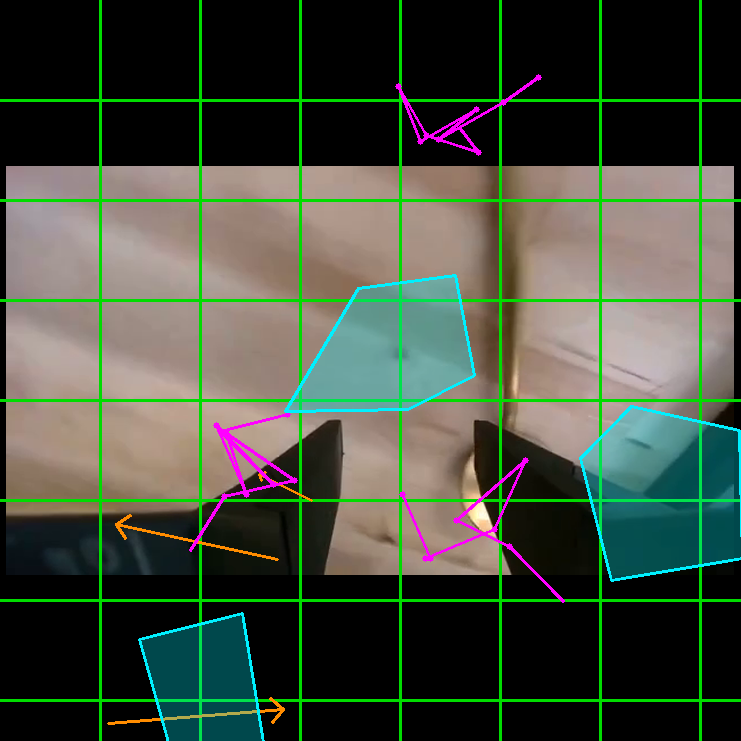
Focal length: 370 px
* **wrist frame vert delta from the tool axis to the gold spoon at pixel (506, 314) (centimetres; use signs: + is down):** -3.1
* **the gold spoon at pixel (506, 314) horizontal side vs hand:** right
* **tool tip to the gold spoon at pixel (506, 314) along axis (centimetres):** 2.2
